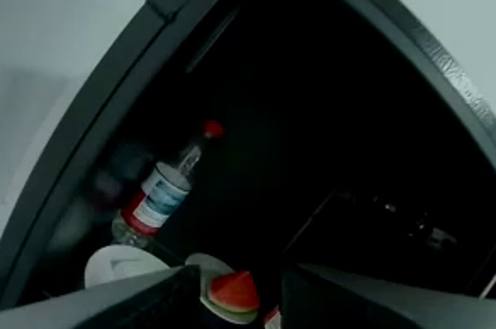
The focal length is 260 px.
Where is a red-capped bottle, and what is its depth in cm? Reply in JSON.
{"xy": [167, 185], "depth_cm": 32.2}
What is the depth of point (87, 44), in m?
0.485
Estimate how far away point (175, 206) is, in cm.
33.4
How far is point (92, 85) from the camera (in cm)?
13.7
